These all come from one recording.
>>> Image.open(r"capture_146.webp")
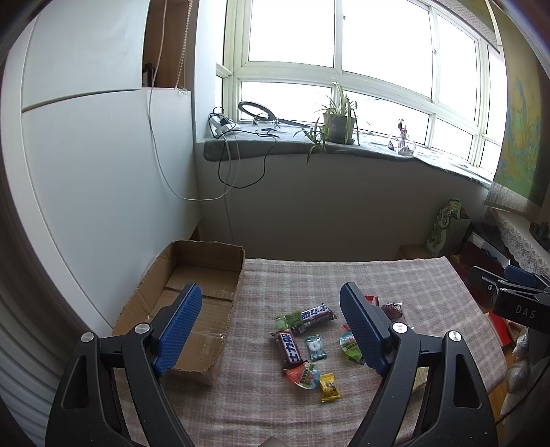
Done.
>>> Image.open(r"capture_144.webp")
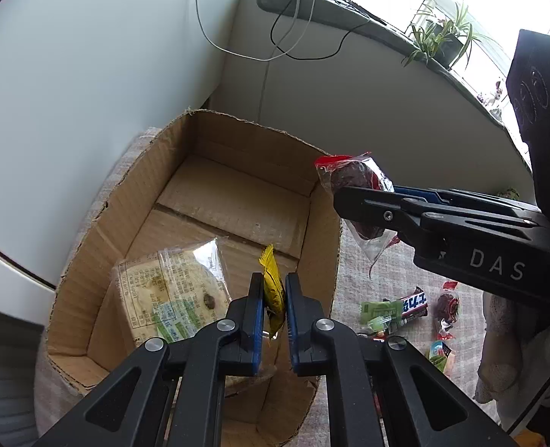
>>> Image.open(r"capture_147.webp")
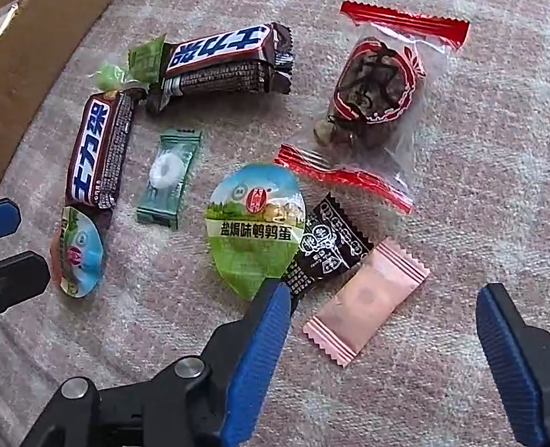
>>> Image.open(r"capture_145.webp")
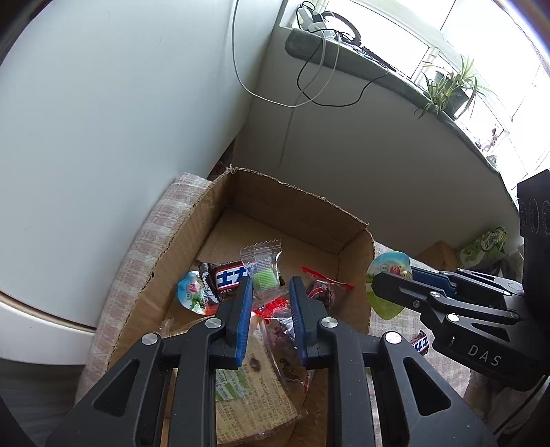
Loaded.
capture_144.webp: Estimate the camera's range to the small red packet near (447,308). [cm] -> 22.9cm
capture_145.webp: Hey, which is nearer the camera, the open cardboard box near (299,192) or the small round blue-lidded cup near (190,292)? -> the small round blue-lidded cup
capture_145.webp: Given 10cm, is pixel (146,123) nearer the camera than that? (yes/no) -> no
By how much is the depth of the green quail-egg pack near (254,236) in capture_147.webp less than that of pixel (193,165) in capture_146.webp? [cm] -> 57.6cm
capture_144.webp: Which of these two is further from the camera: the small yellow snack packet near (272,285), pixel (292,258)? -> pixel (292,258)
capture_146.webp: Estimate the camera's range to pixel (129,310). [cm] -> 27.4cm
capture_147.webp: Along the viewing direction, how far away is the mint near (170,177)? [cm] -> 18.8cm
